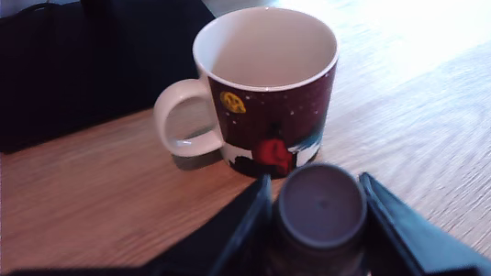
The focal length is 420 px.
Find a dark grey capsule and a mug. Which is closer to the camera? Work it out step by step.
Dark grey capsule: pixel (320, 213), depth ≈ 10.6 cm
Mug: pixel (266, 95), depth ≈ 20.6 cm
Depths: 10.6 < 20.6
Answer: dark grey capsule
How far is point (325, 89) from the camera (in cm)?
22.5
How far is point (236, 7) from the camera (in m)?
0.423
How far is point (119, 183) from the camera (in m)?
0.253
